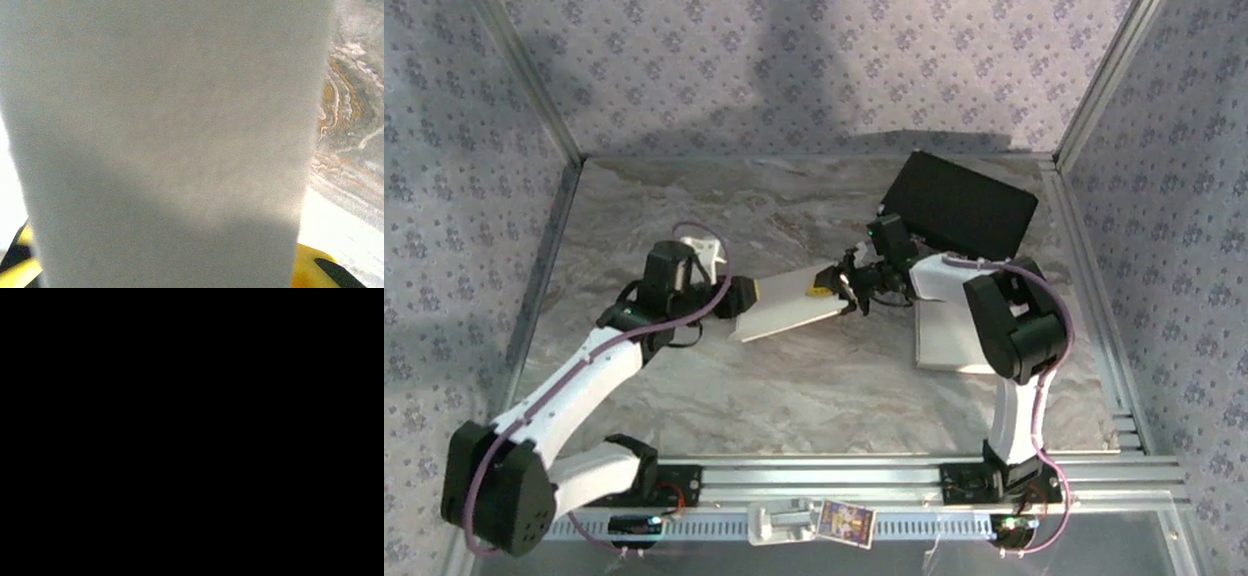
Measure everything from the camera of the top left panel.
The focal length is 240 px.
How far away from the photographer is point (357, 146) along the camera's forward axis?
0.10 m

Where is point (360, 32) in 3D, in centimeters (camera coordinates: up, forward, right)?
(3.5, 7.2, 5.2)

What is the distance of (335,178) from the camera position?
0.12 metres

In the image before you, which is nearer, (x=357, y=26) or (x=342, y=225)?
(x=357, y=26)

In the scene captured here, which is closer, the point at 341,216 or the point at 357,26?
the point at 357,26

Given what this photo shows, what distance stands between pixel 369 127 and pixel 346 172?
1.15 inches

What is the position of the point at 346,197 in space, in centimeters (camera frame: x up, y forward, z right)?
(-2.7, 11.7, 7.8)

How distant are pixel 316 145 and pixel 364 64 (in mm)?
48

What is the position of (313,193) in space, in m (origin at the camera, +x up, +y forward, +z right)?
(-0.030, 0.141, 0.073)

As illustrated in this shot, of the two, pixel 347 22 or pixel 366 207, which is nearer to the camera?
pixel 347 22

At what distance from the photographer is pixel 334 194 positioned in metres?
0.12

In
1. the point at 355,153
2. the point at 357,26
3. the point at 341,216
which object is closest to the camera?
the point at 357,26

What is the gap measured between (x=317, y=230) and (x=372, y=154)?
0.286 feet

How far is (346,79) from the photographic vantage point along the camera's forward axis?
84 millimetres

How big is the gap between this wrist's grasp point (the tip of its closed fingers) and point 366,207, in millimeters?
83

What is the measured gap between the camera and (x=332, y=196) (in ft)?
0.41

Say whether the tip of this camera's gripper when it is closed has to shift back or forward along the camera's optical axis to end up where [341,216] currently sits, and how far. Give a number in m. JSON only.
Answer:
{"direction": "forward", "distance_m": 0.036}

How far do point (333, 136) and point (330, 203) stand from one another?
0.05 meters

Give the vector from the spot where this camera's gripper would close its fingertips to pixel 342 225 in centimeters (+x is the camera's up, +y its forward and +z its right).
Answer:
(-1.1, 4.0, 8.5)

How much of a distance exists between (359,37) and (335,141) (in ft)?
0.15

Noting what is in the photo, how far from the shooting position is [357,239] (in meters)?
0.13

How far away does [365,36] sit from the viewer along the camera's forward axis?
0.07 meters

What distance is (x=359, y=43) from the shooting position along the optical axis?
0.244 ft

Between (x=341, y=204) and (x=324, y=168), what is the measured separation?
0.02 meters

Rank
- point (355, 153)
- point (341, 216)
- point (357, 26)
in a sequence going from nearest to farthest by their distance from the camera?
point (357, 26), point (355, 153), point (341, 216)

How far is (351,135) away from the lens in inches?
3.75
